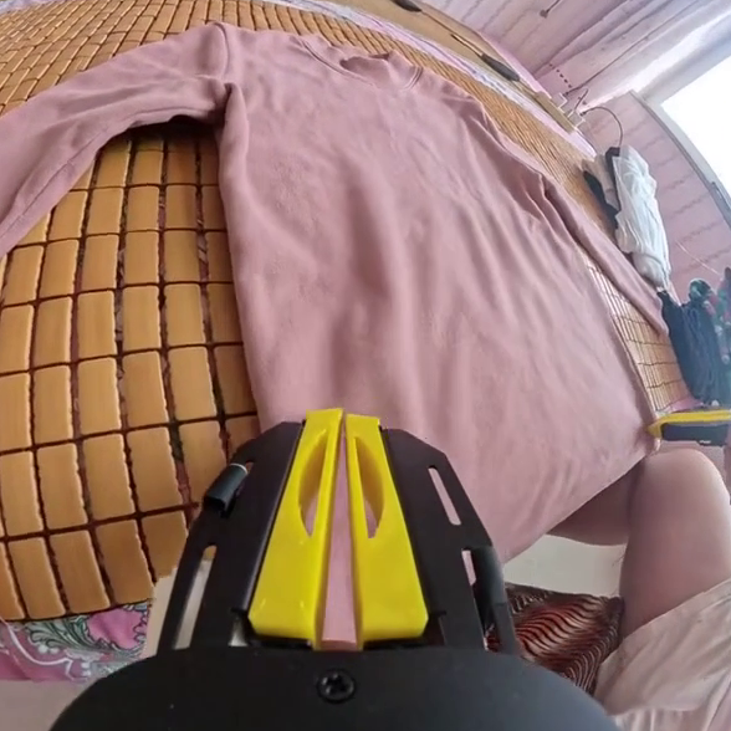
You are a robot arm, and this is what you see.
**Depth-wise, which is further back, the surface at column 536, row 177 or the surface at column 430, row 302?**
The surface at column 536, row 177

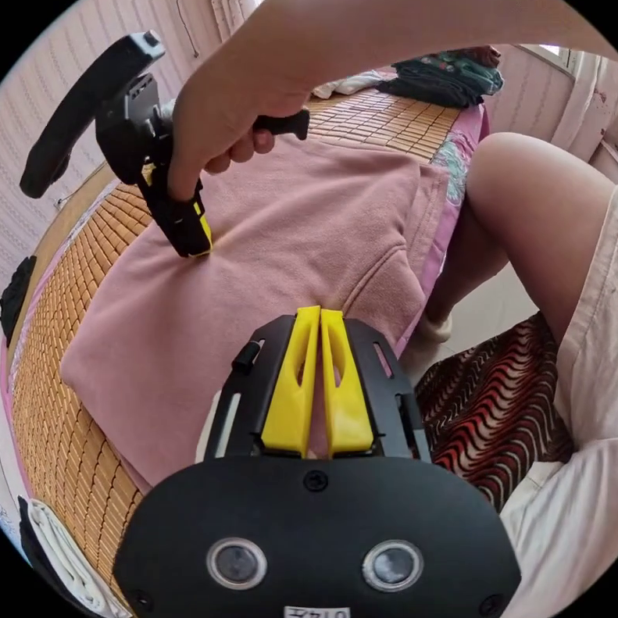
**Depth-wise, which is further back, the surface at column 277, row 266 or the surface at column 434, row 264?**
The surface at column 434, row 264

